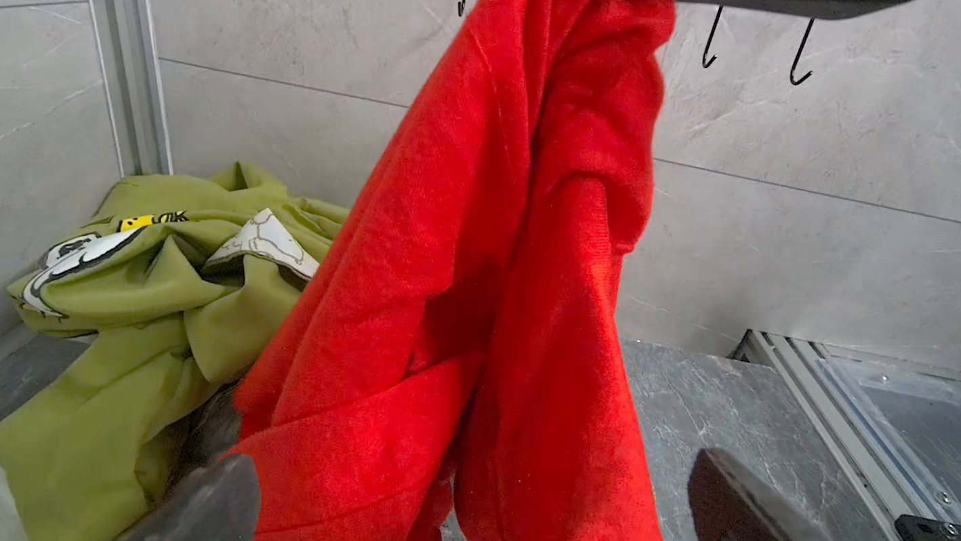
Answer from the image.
whats the distance to the red cloth at x=438, y=367 from the gripper fingers
No need to be exact. Tell me briefly. Answer: Approximately 0.04 metres.
Relative to the gripper, how far over to the left or right is the olive-green cloth at x=86, y=448? No need to be exact. Tell me briefly. Answer: Should be 0.19 metres left.
how far forward along the gripper's axis is the olive-green cloth at x=86, y=448 relative to the finger tips
No need to be exact. Answer in a sentence. Answer: I'd say 0.10 metres.
